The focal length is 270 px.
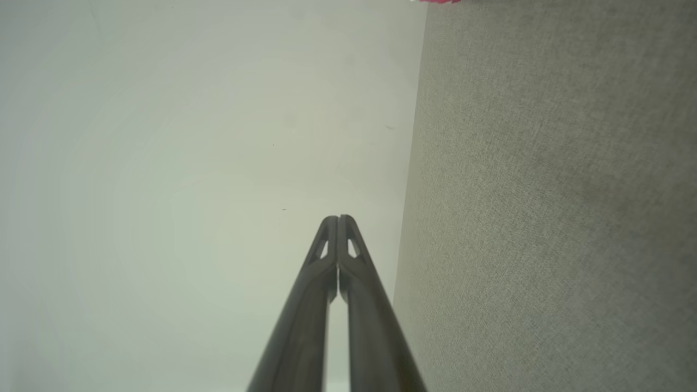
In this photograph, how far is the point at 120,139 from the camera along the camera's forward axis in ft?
1.207

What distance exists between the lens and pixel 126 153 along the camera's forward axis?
37.9cm
